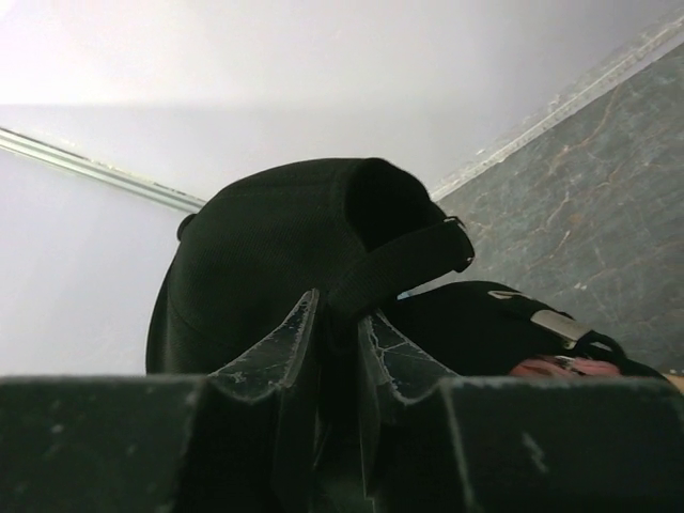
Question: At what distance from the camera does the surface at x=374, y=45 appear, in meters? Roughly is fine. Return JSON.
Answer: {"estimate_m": 0.45}

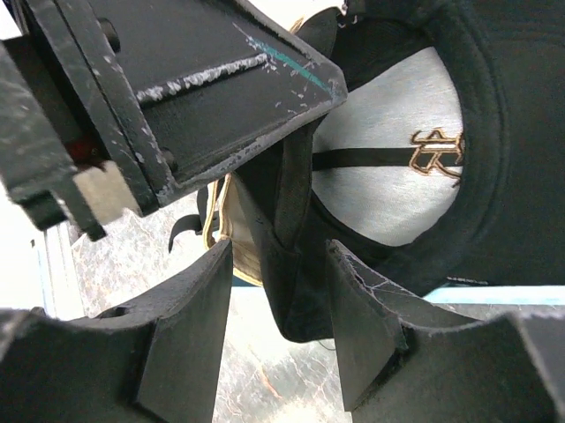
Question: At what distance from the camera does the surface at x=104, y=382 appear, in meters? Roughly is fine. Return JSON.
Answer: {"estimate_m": 0.05}

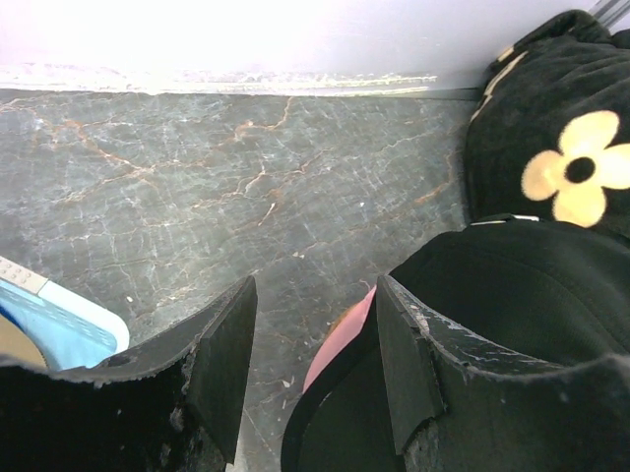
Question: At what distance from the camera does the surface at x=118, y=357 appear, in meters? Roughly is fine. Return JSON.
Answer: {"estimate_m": 0.08}

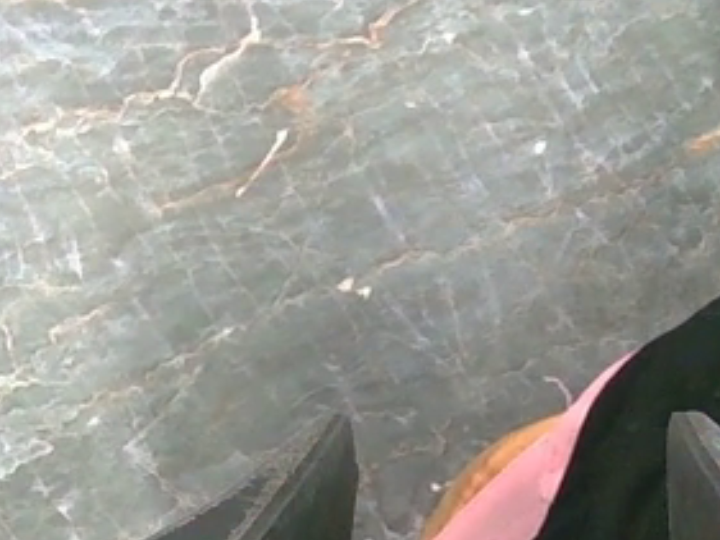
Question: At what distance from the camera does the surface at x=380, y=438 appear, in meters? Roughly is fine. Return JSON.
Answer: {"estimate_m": 0.35}

